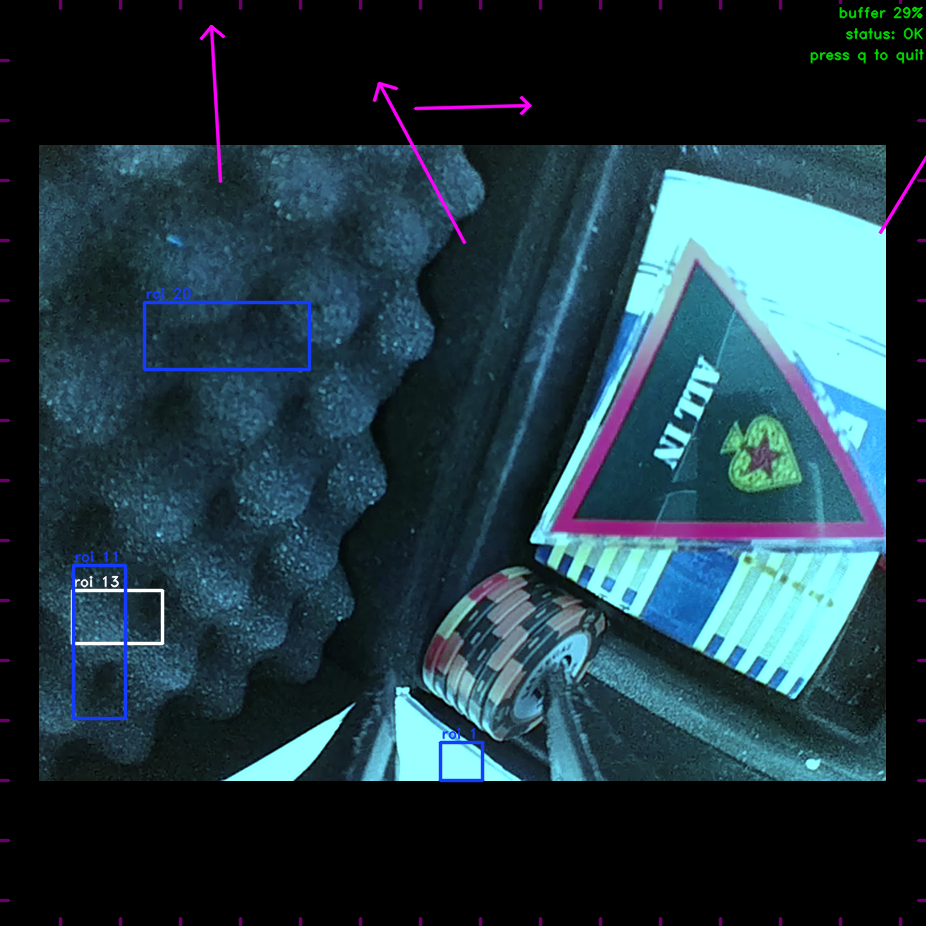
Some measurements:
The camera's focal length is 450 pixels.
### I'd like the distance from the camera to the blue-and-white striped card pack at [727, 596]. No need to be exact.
3in

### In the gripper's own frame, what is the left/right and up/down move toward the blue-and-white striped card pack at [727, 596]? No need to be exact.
2in right; 1in up

